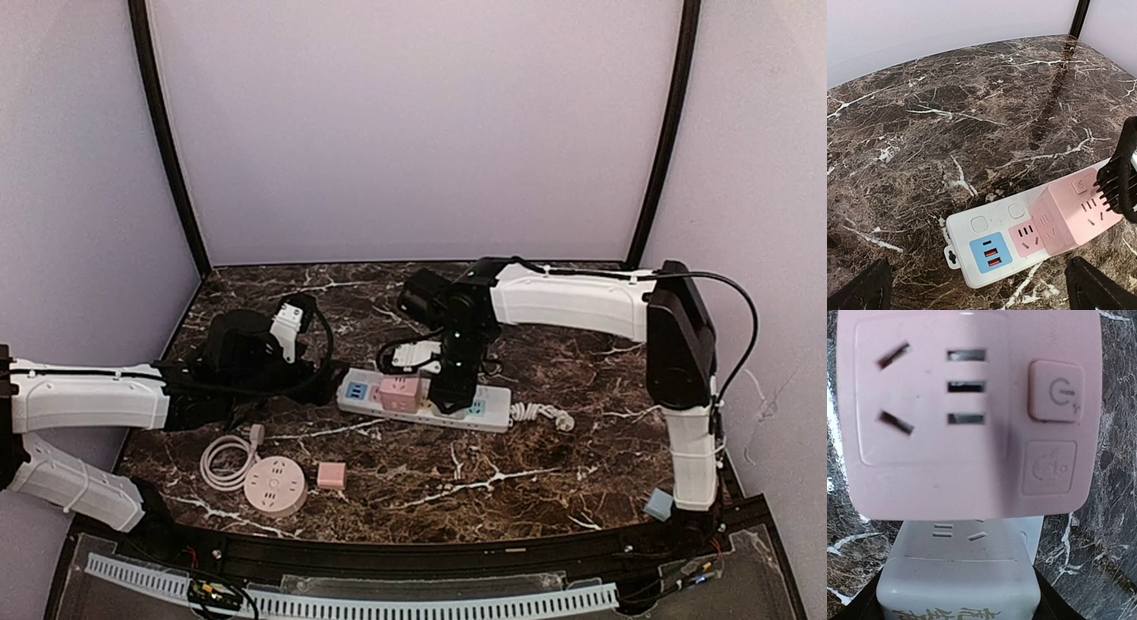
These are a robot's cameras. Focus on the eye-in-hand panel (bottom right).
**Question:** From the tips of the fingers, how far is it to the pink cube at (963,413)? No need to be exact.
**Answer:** Close to 0.08 metres.

